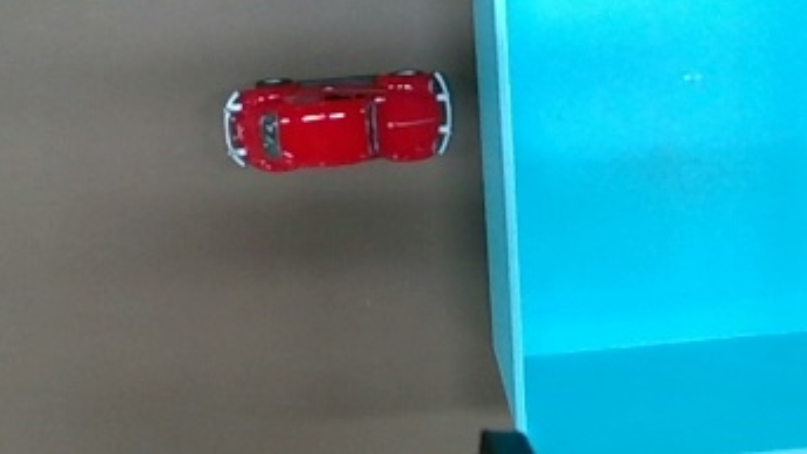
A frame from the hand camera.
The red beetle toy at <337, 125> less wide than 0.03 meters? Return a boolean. False
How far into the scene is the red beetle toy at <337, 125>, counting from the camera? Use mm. 440 millimeters from the camera.
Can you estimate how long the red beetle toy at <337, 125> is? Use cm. Looks like 11.3 centimeters.
